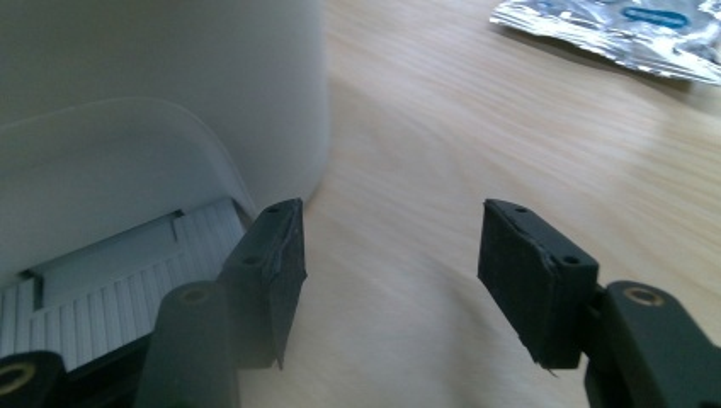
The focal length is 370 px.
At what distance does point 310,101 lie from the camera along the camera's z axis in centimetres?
10.5

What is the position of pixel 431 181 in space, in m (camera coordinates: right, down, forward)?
(0.029, -0.009, 0.147)

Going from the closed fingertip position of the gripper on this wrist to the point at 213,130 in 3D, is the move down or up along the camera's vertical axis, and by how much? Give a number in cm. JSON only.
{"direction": "up", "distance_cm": 2.5}

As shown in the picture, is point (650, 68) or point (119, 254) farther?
point (650, 68)

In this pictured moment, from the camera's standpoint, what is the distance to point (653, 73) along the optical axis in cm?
17.7

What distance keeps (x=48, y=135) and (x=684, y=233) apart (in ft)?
0.635

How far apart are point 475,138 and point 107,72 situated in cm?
13.2

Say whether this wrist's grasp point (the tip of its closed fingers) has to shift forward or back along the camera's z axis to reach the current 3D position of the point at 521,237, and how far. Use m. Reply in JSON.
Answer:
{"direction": "back", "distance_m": 0.033}

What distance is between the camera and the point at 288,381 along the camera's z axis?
10.8cm

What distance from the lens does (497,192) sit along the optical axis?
0.471 ft

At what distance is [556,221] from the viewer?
0.136 m

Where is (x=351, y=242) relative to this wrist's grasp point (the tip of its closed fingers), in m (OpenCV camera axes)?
(-0.012, 0.005, 0.020)

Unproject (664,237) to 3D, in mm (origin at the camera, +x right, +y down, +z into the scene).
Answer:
(110, 12, 132)

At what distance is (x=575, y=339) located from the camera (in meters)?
0.072

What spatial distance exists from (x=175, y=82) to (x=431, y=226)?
9.5 centimetres

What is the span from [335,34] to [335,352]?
16.6 cm

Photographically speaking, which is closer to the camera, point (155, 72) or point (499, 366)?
point (155, 72)

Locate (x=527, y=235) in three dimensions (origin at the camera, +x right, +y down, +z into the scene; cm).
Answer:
(3.6, 0.7, 7.9)

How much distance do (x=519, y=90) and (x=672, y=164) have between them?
2.72 inches

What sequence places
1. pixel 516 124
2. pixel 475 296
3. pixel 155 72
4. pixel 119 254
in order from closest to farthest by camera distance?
pixel 155 72 → pixel 119 254 → pixel 475 296 → pixel 516 124

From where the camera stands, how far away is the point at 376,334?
0.377 ft

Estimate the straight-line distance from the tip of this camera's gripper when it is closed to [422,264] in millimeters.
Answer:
24

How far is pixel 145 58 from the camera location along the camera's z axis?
0.066m

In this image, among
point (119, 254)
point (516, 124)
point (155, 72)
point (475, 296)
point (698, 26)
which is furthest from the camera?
point (698, 26)

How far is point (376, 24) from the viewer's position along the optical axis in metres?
0.208

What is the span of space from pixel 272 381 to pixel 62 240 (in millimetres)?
66

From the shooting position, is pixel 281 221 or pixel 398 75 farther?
pixel 398 75
